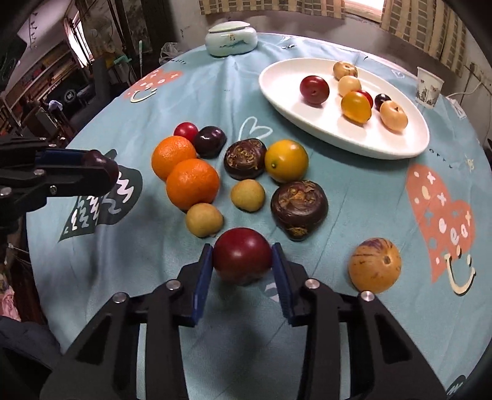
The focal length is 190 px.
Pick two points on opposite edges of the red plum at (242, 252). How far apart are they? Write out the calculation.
Physical size ≈ 3.8 cm
Edges: (242, 227), (242, 284)
Size in pixels = 284 - 227 = 57 px
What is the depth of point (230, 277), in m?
0.115
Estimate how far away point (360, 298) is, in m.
0.063
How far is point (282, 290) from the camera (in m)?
0.086
